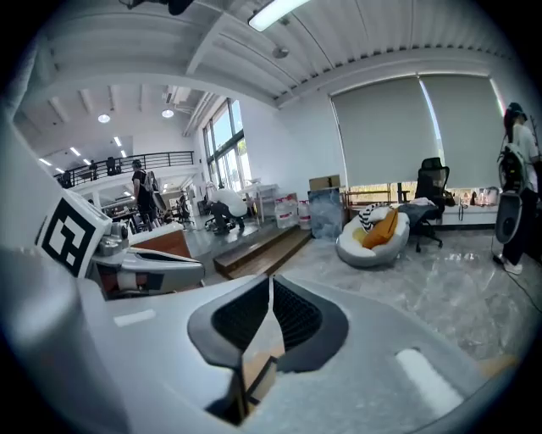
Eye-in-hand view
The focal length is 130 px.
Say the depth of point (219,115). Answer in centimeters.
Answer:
The camera is 423.5 centimeters from point (219,115).
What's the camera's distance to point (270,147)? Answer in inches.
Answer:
The depth is 109.1 inches.
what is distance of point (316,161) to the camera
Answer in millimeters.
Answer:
Its depth is about 2231 millimeters.
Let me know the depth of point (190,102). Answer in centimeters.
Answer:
Around 398.4 centimeters.
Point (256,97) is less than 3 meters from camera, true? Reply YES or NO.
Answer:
YES.
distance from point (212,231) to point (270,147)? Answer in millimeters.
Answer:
Around 2256 millimeters, point to point.
